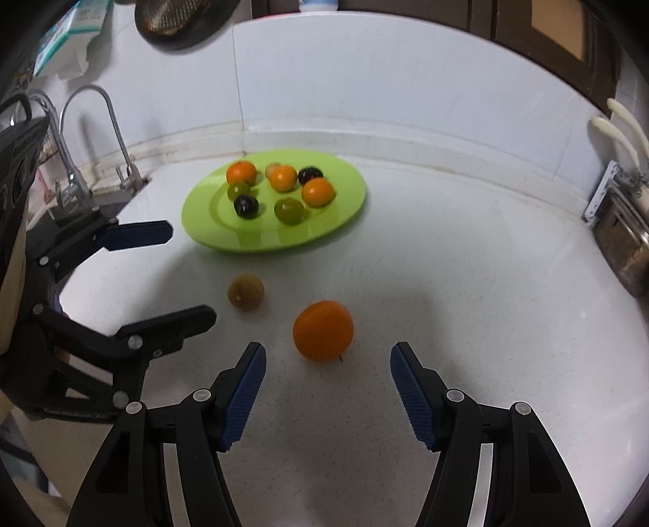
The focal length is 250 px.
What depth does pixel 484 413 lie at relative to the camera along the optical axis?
65 mm

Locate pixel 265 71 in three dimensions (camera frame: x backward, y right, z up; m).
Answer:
(-0.280, -0.097, 0.319)

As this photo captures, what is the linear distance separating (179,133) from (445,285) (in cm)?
52.2

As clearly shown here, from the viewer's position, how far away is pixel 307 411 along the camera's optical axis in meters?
0.145

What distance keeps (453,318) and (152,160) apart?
1.988 feet

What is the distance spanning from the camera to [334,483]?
0.374 feet

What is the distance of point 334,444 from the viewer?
13.1cm

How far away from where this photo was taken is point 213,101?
0.321m

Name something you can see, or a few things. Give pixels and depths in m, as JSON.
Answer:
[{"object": "small brown fruit", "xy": [246, 291], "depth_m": 0.178}, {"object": "faucet", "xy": [132, 177], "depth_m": 0.342}, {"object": "green plate", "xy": [349, 203], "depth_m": 0.255}, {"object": "orange", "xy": [323, 330], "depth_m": 0.146}]

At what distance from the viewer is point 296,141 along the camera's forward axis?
14.32 inches

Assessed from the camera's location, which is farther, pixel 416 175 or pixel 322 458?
pixel 416 175

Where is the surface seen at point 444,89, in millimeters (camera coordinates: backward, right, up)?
(-262, 173, 280)

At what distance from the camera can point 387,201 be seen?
289 millimetres

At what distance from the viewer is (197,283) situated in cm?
21.0

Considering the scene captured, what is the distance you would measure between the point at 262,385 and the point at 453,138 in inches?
16.57

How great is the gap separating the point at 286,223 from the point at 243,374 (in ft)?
0.590

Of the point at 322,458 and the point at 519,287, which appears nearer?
the point at 322,458

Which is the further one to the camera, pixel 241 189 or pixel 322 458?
pixel 241 189
